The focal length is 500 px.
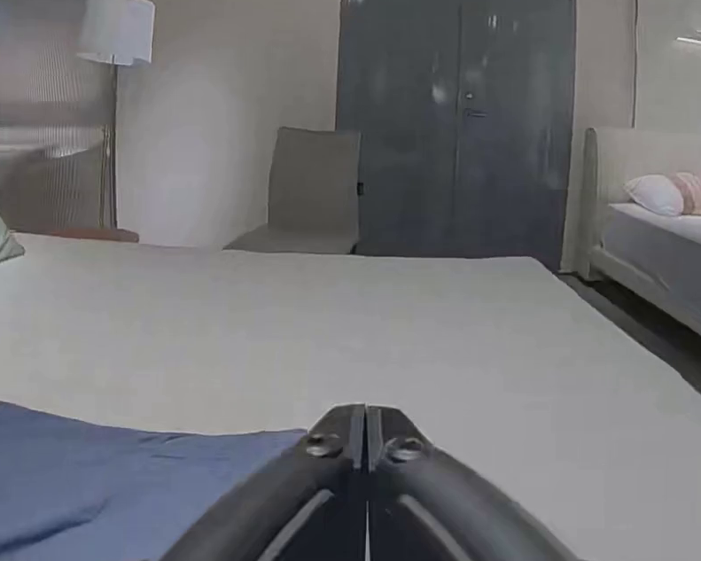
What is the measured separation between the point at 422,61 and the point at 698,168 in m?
1.866

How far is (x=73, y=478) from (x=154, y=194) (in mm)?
2638

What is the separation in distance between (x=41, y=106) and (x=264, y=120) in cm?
124.5

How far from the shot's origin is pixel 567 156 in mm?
2839

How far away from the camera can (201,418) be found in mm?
607

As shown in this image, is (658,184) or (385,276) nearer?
(385,276)

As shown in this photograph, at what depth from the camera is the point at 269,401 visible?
0.661 m

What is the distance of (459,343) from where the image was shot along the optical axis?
33.54 inches

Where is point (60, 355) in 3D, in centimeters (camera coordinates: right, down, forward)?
(-45.7, 13.4, 71.8)

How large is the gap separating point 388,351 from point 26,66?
2114mm

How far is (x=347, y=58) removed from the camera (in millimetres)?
2672

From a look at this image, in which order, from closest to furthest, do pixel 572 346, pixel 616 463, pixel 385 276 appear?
pixel 616 463, pixel 572 346, pixel 385 276

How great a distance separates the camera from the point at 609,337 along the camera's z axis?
85.8 cm

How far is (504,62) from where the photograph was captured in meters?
2.672

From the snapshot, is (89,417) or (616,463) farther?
(89,417)

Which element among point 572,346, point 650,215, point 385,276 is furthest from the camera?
point 650,215

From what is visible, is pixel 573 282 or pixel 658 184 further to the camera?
pixel 573 282

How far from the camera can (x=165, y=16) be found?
2573mm

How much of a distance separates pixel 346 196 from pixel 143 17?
4.202 ft

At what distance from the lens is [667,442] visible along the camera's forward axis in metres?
0.537

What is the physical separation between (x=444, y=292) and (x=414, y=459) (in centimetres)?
104.3

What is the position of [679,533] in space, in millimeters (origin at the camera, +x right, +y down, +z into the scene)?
(313, 266, 393)

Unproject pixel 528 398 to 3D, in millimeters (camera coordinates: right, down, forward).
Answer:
(245, 171, 671)
